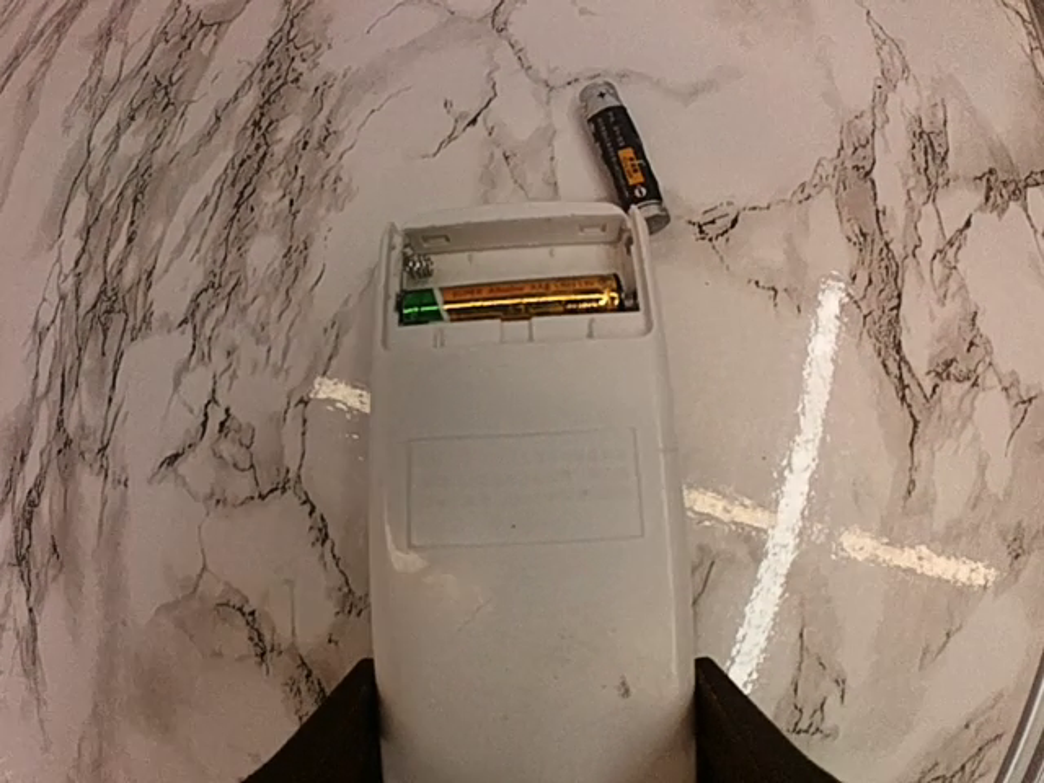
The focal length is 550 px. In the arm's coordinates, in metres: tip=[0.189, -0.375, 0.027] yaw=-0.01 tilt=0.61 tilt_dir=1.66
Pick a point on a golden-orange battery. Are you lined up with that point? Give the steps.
Golden-orange battery: pixel (516, 300)
Where the gripper would land if lowered vertically: (537, 689)
Gap right in the picture ≈ -0.003 m
Gap up in the picture ≈ 0.073 m
Picture right, in the arm's axes = (cos(yaw), sin(yaw)) = (cos(-0.01), sin(-0.01)) = (1.000, -0.010)
Picture up, in the arm's axes = (-sin(yaw), cos(yaw)) = (0.010, 1.000)
Move = gap right × picture right + gap up × picture up = -0.003 × (1.000, -0.010) + 0.073 × (0.010, 1.000) = (-0.002, 0.073) m
Goal = tip + move = (0.189, -0.375) + (-0.002, 0.073) = (0.187, -0.302) m
Distance to move = √((-0.002)² + 0.073²) = 0.073 m
Lined up (within 0.02 m)? 0.073 ≥ 0.02, so no
